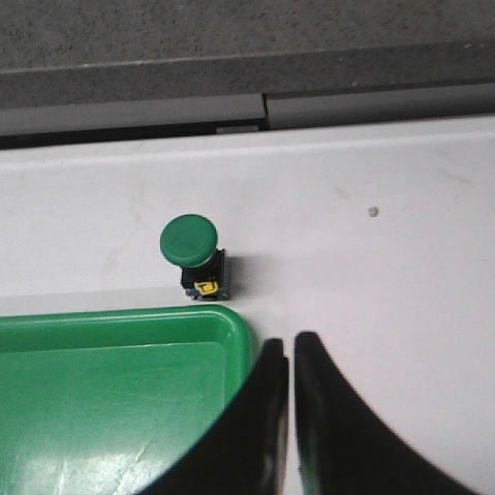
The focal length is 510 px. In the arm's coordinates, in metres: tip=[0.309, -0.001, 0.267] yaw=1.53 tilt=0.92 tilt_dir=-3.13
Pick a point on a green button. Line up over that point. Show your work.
Green button: pixel (189, 239)
Spot straight below the gripper: (326, 493)
Error right in the image: about -0.080 m
Error up in the image: about 0.140 m
Image right, in the arm's axes = (cos(yaw), sin(yaw)) = (cos(1.53), sin(1.53)) = (0.041, 0.999)
Image up, in the arm's axes = (-sin(yaw), cos(yaw)) = (-0.999, 0.041)
Move = error right * image right + error up * image up = -0.080 * (0.041, 0.999) + 0.140 * (-0.999, 0.041) = (-0.143, -0.074) m
Goal = tip + move = (0.309, -0.001) + (-0.143, -0.074) = (0.166, -0.075) m
Distance to move = sqrt((-0.143)^2 + (-0.074)^2) = 0.161 m
Lined up already (within 0.02 m)? 0.161 >= 0.02, so no
